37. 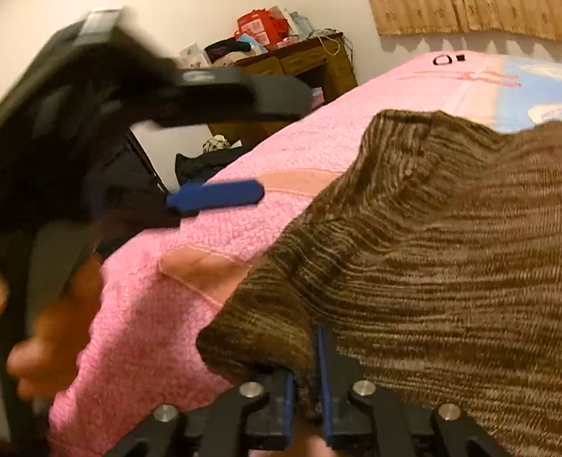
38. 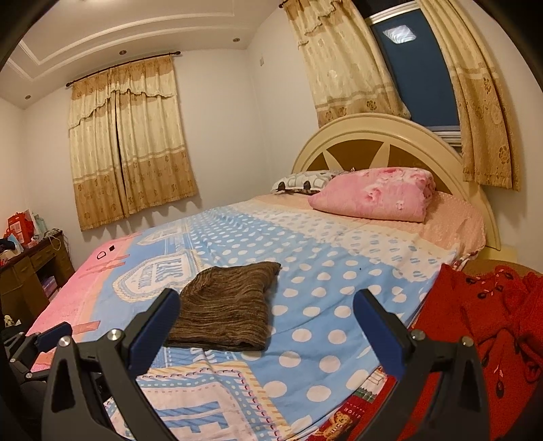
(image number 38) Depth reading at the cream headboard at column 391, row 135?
935 mm
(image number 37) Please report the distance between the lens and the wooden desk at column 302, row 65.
1567 mm
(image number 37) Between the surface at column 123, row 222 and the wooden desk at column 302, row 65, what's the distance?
1791 mm
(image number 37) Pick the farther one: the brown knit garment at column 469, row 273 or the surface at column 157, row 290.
The surface at column 157, row 290
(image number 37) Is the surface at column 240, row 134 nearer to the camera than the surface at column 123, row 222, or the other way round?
The surface at column 123, row 222
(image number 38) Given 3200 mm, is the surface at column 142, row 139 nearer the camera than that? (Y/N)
Y
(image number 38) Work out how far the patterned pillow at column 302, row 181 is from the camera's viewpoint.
1333 mm
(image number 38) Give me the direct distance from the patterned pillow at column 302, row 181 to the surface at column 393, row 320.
1327 mm
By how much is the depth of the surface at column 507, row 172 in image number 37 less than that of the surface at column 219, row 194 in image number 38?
2194 mm
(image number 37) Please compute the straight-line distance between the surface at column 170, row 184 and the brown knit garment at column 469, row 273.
1796 mm
